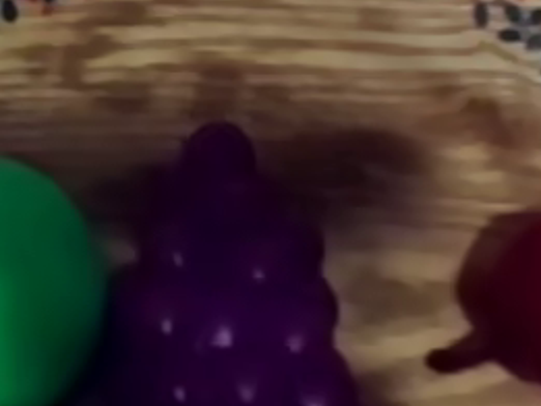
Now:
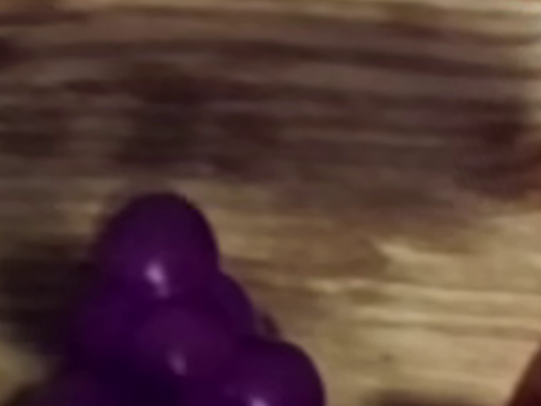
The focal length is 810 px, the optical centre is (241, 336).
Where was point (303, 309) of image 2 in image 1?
[311, 209]
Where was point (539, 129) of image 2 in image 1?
[468, 88]
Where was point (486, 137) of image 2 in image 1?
[430, 95]
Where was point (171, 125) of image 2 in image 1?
[221, 91]
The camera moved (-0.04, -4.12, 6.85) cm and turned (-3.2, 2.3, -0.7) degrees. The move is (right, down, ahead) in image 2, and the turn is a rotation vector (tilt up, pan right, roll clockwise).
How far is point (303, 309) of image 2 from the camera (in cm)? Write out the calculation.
Match in image 1: (311, 209)
Lens distortion: small
Corrected for the turn = (311, 209) rotated by (3.2, -2.3, 0.7) degrees = (281, 163)
Disparity in y = 163 - 309 = -146 px
Pixels from centre = 163 - 336 = -173 px
Depth = (focal length * move down - pixels from centre * move ahead) / disparity = (810 * (-4.12) - (-173) * 6.85) / (-146) = (-3337.2 - (-1185.05)) / (-146) = -2152.15 / (-146) = 14.7 cm
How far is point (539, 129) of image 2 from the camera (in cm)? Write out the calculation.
Match in image 1: (468, 88)
Lens distortion: too large to triangulate
Depth: about 14.1 cm
